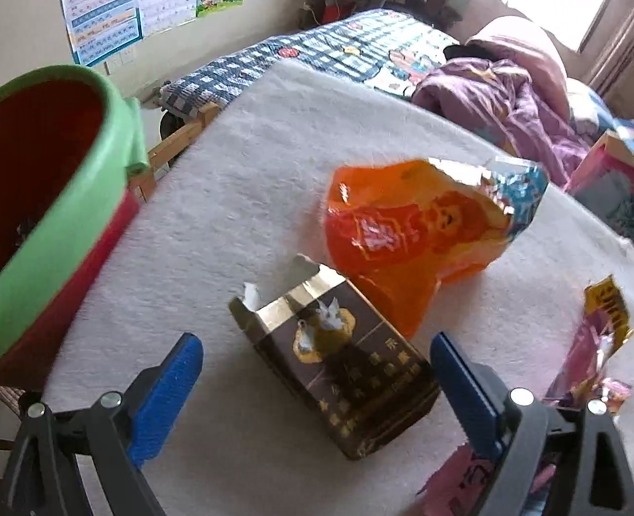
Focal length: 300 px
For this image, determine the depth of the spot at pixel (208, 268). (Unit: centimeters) 14.4
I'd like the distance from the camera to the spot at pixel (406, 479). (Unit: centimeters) 11.1
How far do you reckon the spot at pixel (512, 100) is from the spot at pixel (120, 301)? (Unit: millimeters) 1144
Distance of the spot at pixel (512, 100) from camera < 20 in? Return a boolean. False
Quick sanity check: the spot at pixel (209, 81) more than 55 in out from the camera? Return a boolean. False
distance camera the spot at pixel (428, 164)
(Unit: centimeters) 14.4
